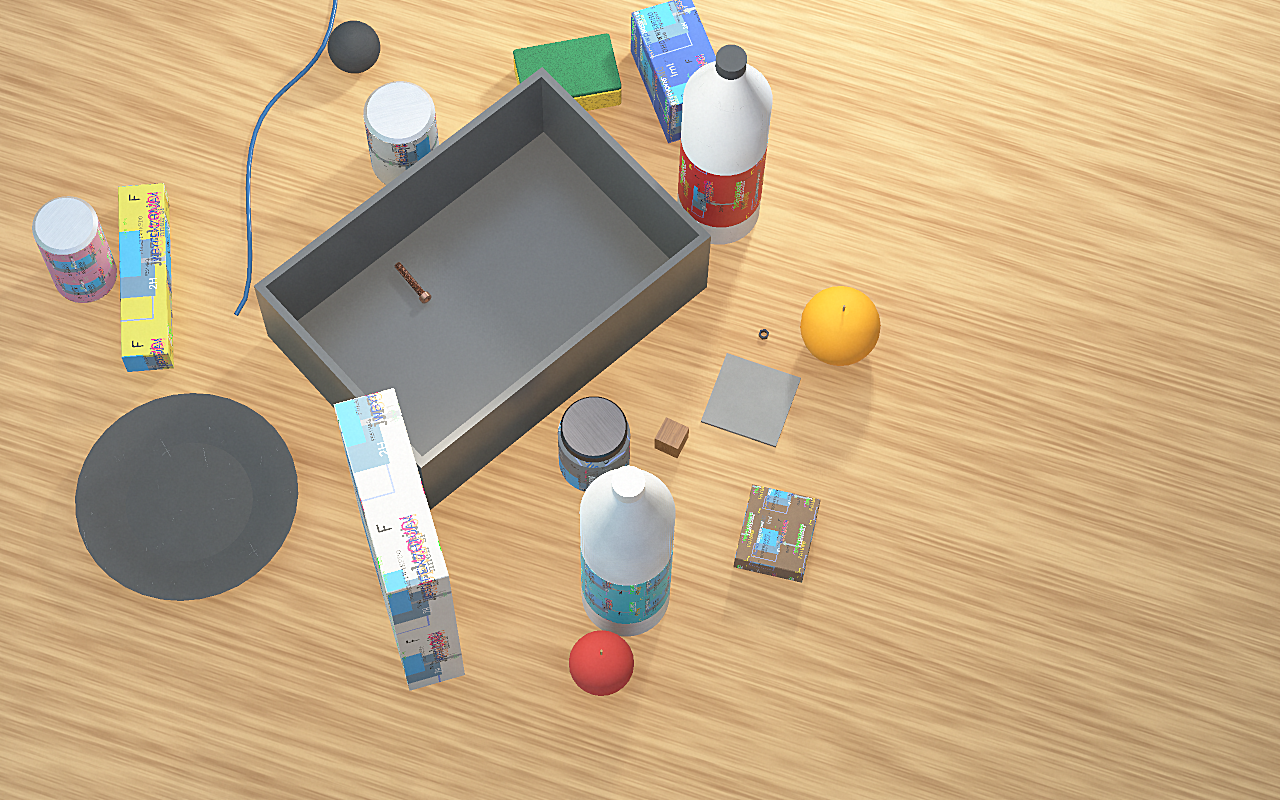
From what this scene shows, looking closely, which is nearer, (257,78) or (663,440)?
(663,440)

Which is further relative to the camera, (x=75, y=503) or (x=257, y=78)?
(x=257, y=78)

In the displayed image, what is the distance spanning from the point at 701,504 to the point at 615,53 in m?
0.533

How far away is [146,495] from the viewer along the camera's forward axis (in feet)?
8.724

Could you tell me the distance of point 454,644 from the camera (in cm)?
249.8

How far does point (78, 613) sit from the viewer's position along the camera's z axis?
2614 mm

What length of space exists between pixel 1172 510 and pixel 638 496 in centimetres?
63.3

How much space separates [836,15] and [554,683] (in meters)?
0.821

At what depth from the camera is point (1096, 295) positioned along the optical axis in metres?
2.765

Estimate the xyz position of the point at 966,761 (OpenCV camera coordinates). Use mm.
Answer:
(318, 352, 2566)

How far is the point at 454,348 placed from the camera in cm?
272.8

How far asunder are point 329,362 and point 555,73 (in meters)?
0.439

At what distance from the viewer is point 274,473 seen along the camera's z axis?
2660 mm

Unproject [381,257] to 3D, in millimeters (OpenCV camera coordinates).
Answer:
(-272, -150, 2768)

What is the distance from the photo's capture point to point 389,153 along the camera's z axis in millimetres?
2727

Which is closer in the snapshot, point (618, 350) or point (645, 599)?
point (645, 599)

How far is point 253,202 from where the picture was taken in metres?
2.795
